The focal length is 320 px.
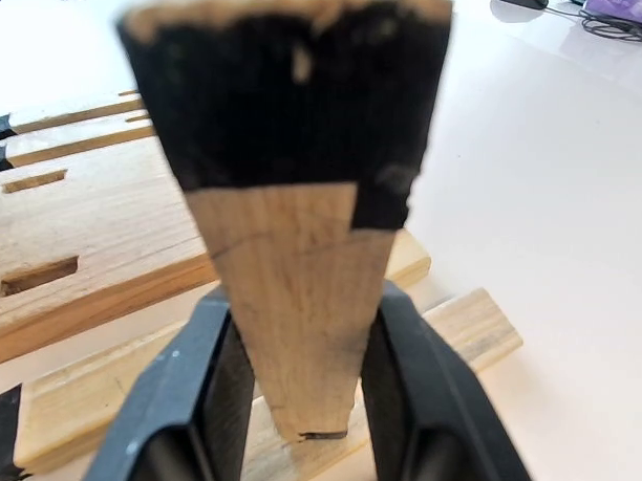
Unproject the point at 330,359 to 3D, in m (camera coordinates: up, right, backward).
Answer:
(-0.027, 0.002, -0.070)

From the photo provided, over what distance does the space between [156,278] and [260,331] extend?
0.119 meters

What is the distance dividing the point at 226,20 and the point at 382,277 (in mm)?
42

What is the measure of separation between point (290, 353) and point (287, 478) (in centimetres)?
6.0

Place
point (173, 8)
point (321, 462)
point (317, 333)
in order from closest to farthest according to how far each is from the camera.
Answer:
1. point (173, 8)
2. point (317, 333)
3. point (321, 462)

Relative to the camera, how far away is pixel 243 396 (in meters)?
0.070

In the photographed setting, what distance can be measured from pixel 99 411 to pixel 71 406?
12 mm

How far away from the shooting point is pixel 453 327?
0.490ft

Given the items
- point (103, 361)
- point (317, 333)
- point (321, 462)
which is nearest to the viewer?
point (317, 333)

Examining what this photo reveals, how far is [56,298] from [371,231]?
162mm

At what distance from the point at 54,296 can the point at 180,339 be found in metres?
0.127

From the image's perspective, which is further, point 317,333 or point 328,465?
point 328,465

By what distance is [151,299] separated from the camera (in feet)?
0.540

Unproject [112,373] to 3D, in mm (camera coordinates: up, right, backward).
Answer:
(-55, -86, -127)

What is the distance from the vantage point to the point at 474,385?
0.186 feet

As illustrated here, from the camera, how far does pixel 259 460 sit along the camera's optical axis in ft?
0.332

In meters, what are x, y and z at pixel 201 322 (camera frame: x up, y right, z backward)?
(-0.017, -0.025, -0.065)

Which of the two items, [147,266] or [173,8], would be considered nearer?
[173,8]

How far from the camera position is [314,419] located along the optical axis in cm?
9.3

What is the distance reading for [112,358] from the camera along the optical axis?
13.1 cm

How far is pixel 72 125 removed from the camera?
25.5cm

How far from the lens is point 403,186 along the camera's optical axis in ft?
0.158

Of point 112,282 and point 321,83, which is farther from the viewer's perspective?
point 112,282
